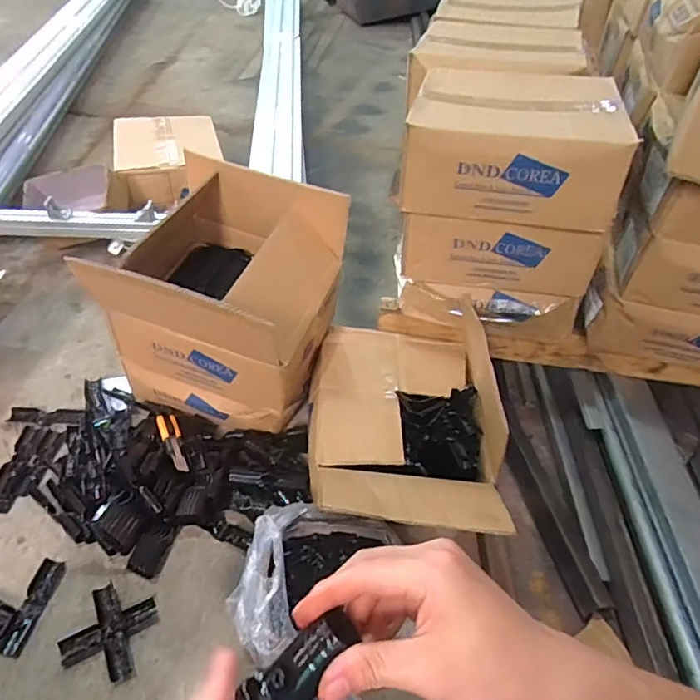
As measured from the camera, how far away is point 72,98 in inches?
73.22

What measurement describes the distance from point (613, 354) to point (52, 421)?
41.59 inches

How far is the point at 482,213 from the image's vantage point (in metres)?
0.803

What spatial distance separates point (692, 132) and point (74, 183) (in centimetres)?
124.1

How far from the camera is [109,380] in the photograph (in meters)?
1.052

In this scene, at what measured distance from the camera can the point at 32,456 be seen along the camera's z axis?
0.920 m

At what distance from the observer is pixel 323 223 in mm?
898

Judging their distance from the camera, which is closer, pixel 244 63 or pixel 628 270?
pixel 628 270

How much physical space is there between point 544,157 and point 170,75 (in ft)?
6.337

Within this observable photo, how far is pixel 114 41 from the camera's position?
223.2 cm

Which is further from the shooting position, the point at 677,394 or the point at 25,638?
the point at 677,394

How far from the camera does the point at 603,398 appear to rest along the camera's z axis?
1032 mm

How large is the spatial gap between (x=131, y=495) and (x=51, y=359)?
42.2 cm

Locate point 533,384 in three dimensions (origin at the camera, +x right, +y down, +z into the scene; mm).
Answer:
(380, 72, 1102)

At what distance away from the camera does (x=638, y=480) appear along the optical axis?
930mm

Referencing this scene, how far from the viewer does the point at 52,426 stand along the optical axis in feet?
3.176

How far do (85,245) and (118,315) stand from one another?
1.828 feet

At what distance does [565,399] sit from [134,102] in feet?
5.779

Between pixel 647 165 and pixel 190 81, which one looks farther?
pixel 190 81

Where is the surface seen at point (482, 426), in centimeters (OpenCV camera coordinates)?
(22.3, 12.9, 89.3)

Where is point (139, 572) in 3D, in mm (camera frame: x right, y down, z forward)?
(-320, 338, 806)

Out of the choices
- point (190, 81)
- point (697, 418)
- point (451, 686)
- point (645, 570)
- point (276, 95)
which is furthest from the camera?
point (190, 81)

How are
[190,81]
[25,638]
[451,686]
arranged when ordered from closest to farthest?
[451,686]
[25,638]
[190,81]
